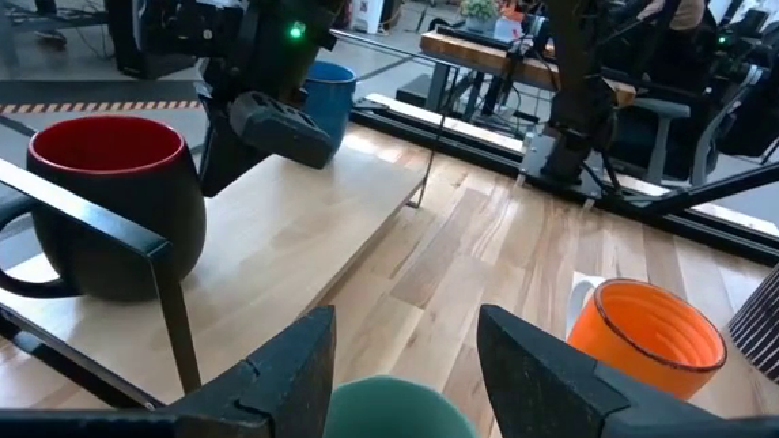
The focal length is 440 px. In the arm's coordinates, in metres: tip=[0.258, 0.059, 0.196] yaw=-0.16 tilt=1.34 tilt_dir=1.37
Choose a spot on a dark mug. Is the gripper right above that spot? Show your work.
Dark mug: at (112, 157)
Going straight down, the gripper lands: below the picture
Offset right in the picture ≈ -0.180 m
Offset up in the picture ≈ 0.199 m
Picture right, in the arm's axes = (cos(yaw), sin(yaw)) = (cos(-0.16), sin(-0.16)) = (0.987, -0.159)
Picture up, in the arm's axes = (-sin(yaw), cos(yaw)) = (0.159, 0.987)
Move = offset right * picture right + offset up * picture up = -0.180 * (0.987, -0.159) + 0.199 * (0.159, 0.987) = (-0.146, 0.225) m
Goal = tip + move = (0.258, 0.059) + (-0.146, 0.225) = (0.112, 0.284) m
Distance to move = sqrt((-0.146)^2 + 0.225^2) = 0.268 m
Lined up (within 0.02 m)? 0.268 >= 0.02, so no
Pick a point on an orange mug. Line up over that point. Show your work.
Orange mug: at (643, 317)
Going straight down, the gripper lands: below the picture
Offset right in the picture ≈ 0.220 m
Offset up in the picture ≈ 0.172 m
Picture right, in the arm's axes = (cos(yaw), sin(yaw)) = (cos(-0.16), sin(-0.16)) = (0.987, -0.159)
Picture up, in the arm's axes = (-sin(yaw), cos(yaw)) = (0.159, 0.987)
Move = offset right * picture right + offset up * picture up = 0.220 * (0.987, -0.159) + 0.172 * (0.159, 0.987) = (0.244, 0.135) m
Goal = tip + move = (0.258, 0.059) + (0.244, 0.135) = (0.502, 0.194) m
Distance to move = sqrt(0.244^2 + 0.135^2) = 0.279 m
Lined up before moving (within 0.02 m)? 0.279 >= 0.02, so no
